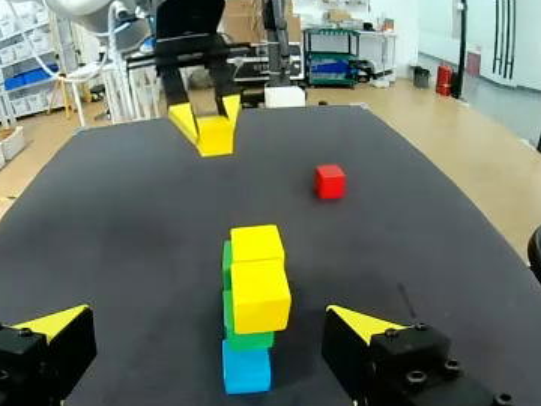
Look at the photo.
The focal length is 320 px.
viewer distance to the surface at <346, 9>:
383.1 centimeters
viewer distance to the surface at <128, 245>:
31.6 centimeters
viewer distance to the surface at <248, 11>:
332.6 centimeters
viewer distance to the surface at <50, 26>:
279.0 centimeters
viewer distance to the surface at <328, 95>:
349.9 centimeters
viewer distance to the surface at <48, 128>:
292.3 centimeters
